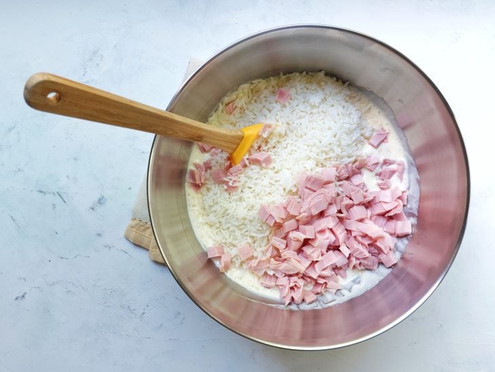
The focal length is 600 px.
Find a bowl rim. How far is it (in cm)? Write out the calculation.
Pixel: (466, 165)
Endpoints: (295, 26), (352, 344)
Size in the image = √((352 − 295)² + (344 − 26)²) = 323 px
Physical size ≈ 27.8 cm
Depth = focal length × physical size / size in the image = 600 × 27.8 / 323 = 51.6 cm
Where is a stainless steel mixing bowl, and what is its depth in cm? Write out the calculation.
Pixel: (422, 142)
Endpoints: (259, 340), (373, 39)
Size in the image = √((373 − 259)² + (340 − 39)²) = 322 px
Physical size ≈ 29.9 cm
Depth = focal length × physical size / size in the image = 600 × 29.9 / 322 = 55.7 cm
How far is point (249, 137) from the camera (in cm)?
57.4
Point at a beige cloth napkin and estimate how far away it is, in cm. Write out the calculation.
Pixel: (140, 207)
Endpoints: (138, 244), (191, 58)
Size in the image = √((191 − 138)² + (244 − 58)²) = 193 px
Physical size ≈ 19.5 cm
Depth = focal length × physical size / size in the image = 600 × 19.5 / 193 = 60.6 cm
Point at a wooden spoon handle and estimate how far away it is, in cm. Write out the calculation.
Pixel: (119, 111)
Endpoints: (26, 87), (239, 142)
Size in the image = √((239 − 26)² + (142 − 87)²) = 220 px
Physical size ≈ 16.6 cm
Depth = focal length × physical size / size in the image = 600 × 16.6 / 220 = 45.3 cm
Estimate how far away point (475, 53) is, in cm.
60.5
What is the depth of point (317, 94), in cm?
60.1
